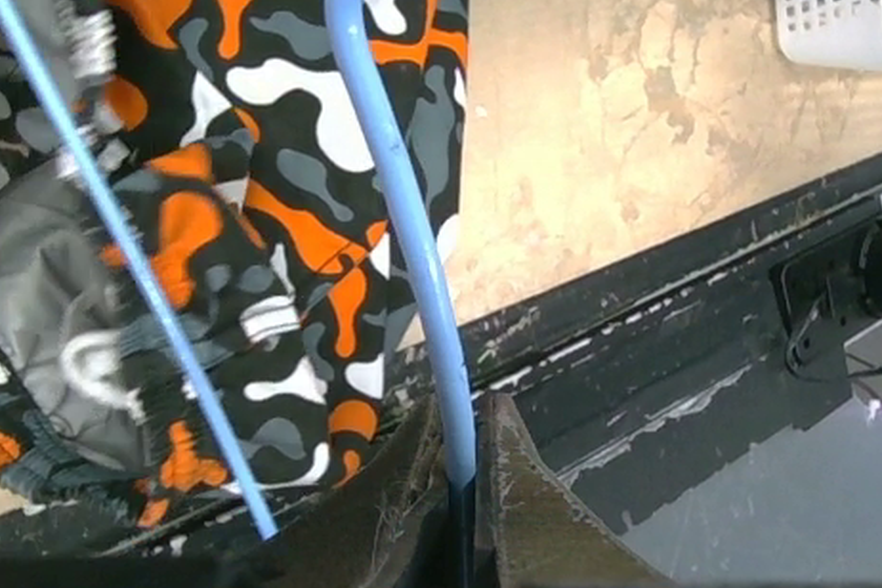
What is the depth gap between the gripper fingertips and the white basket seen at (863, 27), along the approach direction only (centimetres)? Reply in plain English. Along the tool axis, the white basket seen at (863, 27) sits beyond the tool tip by 31.6 centimetres.
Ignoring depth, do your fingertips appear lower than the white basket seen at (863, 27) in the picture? Yes.
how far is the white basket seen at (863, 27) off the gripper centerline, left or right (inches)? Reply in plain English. Measured sideways from the fingers, the position of the white basket seen at (863, 27) is 7.8 inches to the right.
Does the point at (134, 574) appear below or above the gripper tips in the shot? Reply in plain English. The point at (134, 574) appears below the gripper tips in the shot.
